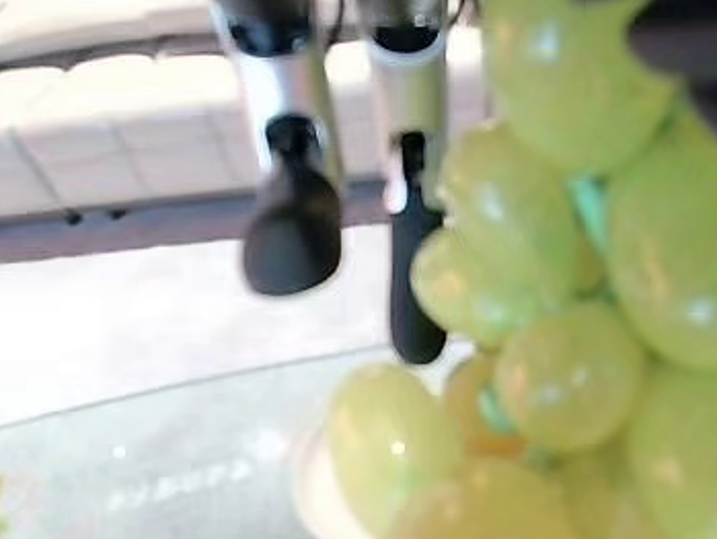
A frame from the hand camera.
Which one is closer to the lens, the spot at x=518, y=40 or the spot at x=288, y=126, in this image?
The spot at x=518, y=40
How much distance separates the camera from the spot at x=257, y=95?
13 cm
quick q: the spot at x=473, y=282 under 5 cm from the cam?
No
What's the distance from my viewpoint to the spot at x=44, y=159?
183 cm
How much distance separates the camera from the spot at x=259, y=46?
12 cm
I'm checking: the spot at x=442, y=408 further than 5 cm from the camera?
Yes
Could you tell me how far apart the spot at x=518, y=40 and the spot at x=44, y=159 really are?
195 cm
